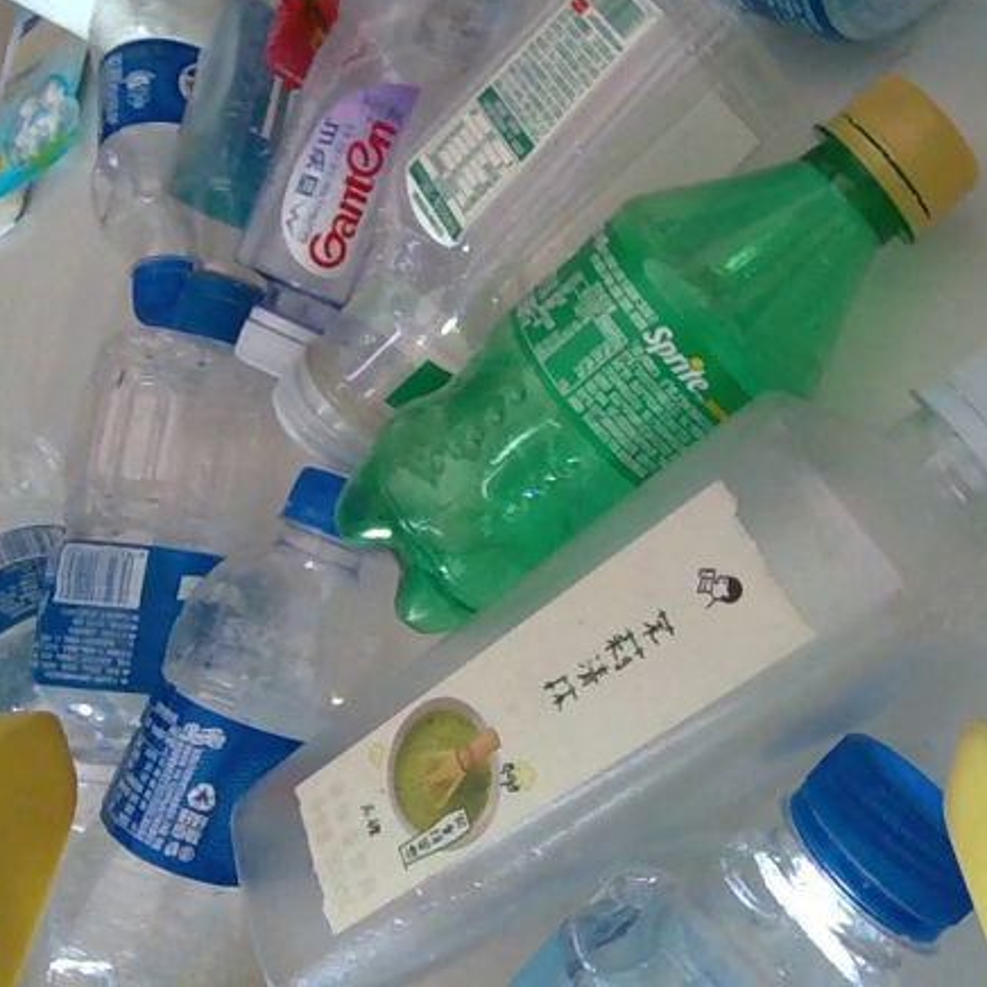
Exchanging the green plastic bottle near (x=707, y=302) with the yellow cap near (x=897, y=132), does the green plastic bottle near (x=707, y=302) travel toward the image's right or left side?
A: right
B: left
A
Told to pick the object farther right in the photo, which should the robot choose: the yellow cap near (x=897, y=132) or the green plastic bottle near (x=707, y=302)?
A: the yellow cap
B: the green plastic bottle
A
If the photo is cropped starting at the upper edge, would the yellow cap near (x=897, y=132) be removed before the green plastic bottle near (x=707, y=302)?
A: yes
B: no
A
